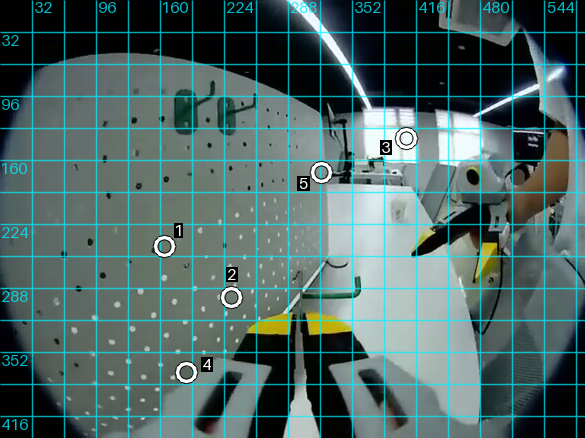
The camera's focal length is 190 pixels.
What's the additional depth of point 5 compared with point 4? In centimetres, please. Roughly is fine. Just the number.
28
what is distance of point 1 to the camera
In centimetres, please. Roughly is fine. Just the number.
13
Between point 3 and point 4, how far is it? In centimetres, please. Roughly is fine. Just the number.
617
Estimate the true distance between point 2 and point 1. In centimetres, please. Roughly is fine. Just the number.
11
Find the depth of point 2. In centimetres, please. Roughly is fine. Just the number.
21
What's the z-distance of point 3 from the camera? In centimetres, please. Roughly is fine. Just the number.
458
